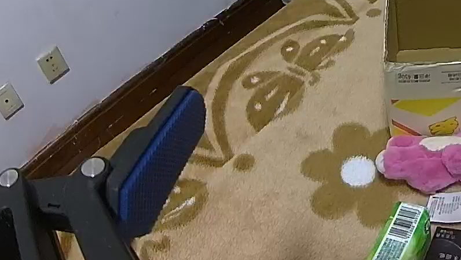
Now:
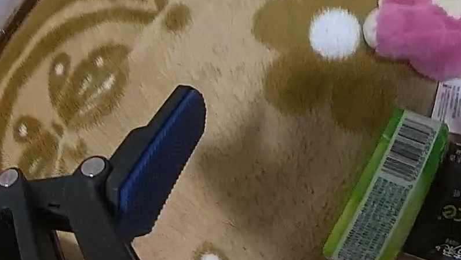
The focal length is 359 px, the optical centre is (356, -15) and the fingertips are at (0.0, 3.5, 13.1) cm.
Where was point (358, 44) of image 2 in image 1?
[374, 176]
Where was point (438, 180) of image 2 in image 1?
[430, 250]
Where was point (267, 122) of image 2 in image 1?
[313, 224]
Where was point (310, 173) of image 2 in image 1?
[343, 254]
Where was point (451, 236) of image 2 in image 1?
out of view
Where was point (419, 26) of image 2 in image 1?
[410, 157]
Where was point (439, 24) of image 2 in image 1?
[423, 155]
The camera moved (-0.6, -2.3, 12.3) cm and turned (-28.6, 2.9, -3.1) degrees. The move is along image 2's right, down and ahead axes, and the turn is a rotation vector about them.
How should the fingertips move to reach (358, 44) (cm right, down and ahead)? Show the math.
Same point in image 1: (374, 176)
Lens distortion: too large to triangulate
Depth by eye ≈ 21.8 cm
Right of the camera = (x − centre x) × depth / focal length = (358 − 356) × 21.8 / 359 = 0.1 cm
Down from the camera = (y − centre y) × depth / focal length = (44 − (-15)) × 21.8 / 359 = 3.6 cm
Offset = (right, down, depth) − fingertips = (0.1, 3.6, 21.8) − (0.0, 3.5, 13.1) = (0.1, 0.1, 8.7) cm
Would the fingertips close on that exact spot? no
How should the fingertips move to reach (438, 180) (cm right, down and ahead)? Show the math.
Same point in image 1: (430, 250)
Lens distortion: too large to triangulate
Depth by eye ≈ 15.5 cm
Right of the camera ≈ 4.1 cm
Down from the camera ≈ 9.6 cm
Offset = (right, down, depth) − fingertips = (4.1, 9.6, 15.5) − (0.0, 3.5, 13.1) = (4.1, 6.1, 2.4) cm
Would the fingertips close on that exact spot? no
